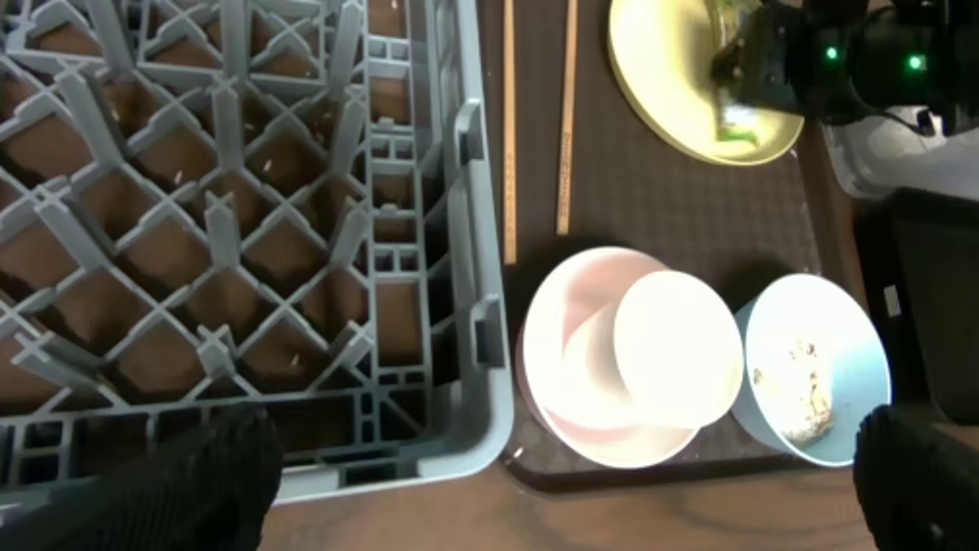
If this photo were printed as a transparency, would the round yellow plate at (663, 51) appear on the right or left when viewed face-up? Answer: right
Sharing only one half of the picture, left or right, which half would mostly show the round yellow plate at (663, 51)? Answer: right
